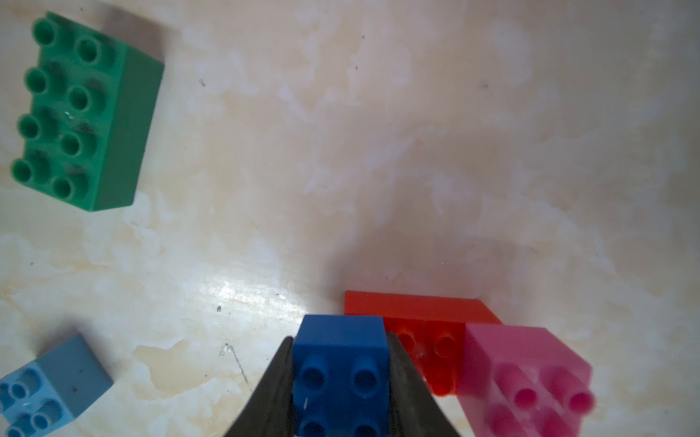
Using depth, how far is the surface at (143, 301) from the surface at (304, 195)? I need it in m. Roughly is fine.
0.09 meters
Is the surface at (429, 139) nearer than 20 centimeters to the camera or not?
Yes
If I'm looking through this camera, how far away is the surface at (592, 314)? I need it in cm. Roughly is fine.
11 centimeters
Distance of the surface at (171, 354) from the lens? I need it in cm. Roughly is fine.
12 centimeters
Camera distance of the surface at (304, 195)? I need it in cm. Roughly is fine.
11 centimeters
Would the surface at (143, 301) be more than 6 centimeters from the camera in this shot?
Yes
